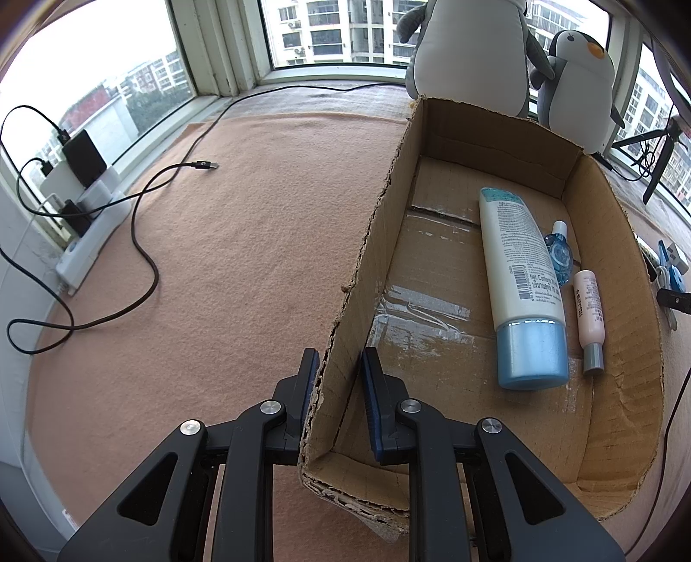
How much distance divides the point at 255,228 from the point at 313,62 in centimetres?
43.2

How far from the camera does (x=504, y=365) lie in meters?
0.102

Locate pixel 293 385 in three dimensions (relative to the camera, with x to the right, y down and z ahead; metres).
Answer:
(-0.017, 0.035, 0.089)

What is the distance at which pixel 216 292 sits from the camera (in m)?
0.164

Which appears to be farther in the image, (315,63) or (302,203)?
(315,63)

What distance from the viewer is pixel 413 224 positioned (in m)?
0.175

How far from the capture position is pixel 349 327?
3.62 inches

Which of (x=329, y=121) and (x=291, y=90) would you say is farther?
(x=291, y=90)

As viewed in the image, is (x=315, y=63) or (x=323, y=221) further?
(x=315, y=63)

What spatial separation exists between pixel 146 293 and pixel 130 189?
215 mm

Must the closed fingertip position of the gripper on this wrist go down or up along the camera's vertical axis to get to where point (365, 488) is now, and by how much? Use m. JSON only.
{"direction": "down", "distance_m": 0.030}

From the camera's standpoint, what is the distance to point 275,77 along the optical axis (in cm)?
38.5

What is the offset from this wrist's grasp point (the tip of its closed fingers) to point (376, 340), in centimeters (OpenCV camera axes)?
(1.9, -0.7, 0.6)

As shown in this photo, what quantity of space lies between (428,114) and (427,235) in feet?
0.378

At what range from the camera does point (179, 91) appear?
1.045 feet

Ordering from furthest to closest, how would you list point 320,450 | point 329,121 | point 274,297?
point 329,121, point 274,297, point 320,450

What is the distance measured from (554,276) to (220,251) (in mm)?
223

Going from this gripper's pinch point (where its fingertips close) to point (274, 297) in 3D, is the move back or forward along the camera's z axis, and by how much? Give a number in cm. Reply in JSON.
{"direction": "forward", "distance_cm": 2.9}

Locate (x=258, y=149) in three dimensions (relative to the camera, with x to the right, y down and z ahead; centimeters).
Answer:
(-9.0, -15.1, 25.3)

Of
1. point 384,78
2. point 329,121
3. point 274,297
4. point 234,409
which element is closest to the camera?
point 234,409

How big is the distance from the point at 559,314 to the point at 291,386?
13.2 centimetres

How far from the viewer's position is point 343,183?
8.18 inches

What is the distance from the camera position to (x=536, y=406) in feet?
0.348

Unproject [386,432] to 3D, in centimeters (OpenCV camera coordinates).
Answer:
(1.4, 4.4, 7.1)

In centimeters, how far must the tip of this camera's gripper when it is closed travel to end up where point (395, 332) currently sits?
3.2

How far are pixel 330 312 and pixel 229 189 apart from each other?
160mm

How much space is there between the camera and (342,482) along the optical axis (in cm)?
6.5
